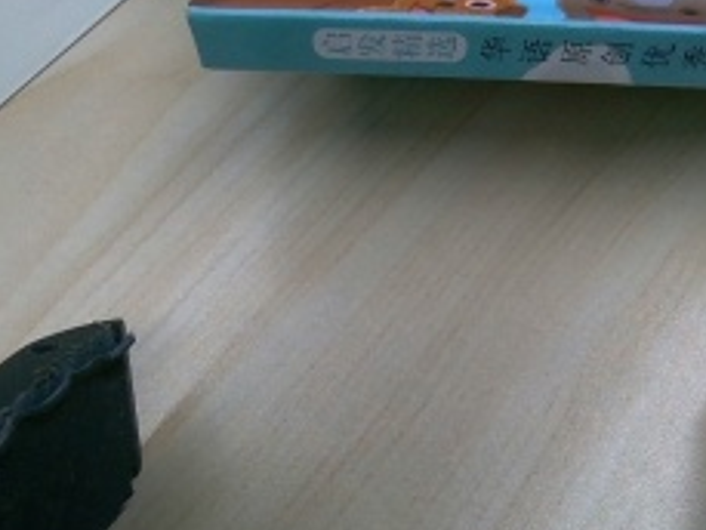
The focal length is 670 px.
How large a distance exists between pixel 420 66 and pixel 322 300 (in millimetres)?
40

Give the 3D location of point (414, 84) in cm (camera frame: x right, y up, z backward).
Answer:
(1.2, 3.5, -13.1)

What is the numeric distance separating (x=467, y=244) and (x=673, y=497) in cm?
5.0

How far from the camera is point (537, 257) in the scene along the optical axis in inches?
4.35

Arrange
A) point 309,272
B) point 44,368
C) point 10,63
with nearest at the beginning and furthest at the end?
point 44,368, point 309,272, point 10,63

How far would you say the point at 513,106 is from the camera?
0.416ft

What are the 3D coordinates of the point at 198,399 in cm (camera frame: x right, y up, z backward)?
(-2.3, -2.0, -10.2)

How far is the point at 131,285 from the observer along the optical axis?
113mm

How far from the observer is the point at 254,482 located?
96 millimetres

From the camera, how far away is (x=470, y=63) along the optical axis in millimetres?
90

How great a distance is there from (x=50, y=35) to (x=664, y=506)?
14.2 centimetres

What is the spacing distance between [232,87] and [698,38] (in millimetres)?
83

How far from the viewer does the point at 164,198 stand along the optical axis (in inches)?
4.77

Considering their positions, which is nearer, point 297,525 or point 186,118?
point 297,525

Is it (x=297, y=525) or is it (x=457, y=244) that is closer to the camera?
(x=297, y=525)

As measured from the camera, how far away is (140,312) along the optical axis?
4.34 inches

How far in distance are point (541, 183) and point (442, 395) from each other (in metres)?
0.044

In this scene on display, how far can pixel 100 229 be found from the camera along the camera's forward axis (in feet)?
0.389

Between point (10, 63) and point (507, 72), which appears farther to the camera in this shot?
point (10, 63)

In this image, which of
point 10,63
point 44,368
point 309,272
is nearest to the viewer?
point 44,368

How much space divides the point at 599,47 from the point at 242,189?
64 millimetres

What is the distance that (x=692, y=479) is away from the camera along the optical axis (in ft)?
0.298

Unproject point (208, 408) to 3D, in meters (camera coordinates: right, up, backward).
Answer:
(-0.022, -0.022, -0.102)
